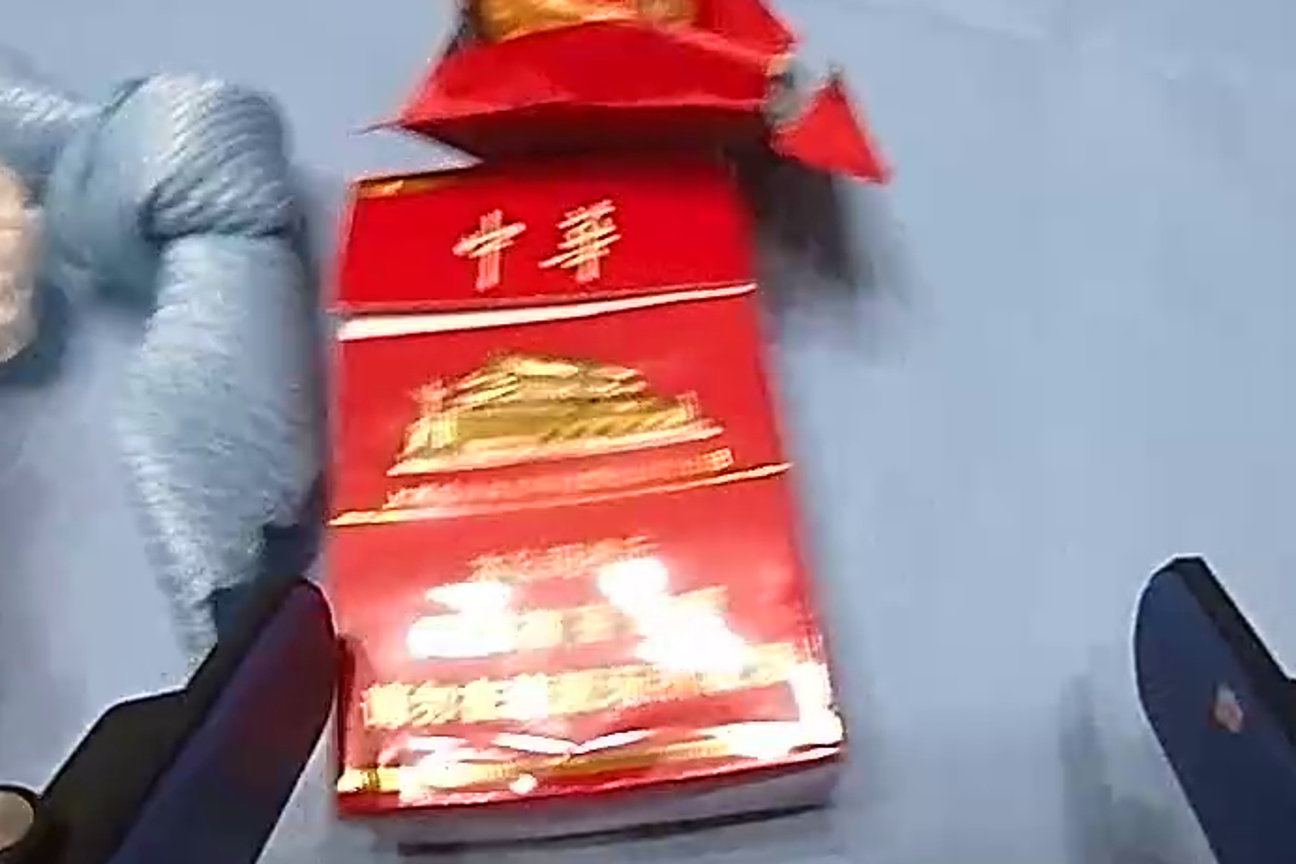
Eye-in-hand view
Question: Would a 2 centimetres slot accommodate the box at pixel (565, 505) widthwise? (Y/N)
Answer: N.

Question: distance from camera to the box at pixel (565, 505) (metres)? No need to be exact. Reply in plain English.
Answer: The camera is separated from the box at pixel (565, 505) by 0.13 metres.

